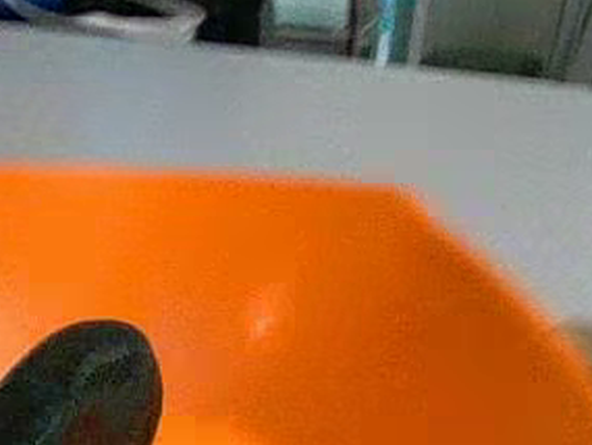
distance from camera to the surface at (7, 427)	0.07 meters
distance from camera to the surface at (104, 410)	0.08 meters
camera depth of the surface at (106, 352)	0.09 meters
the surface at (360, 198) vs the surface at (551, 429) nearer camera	the surface at (551, 429)
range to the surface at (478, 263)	0.20 meters
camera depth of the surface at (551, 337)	0.18 meters
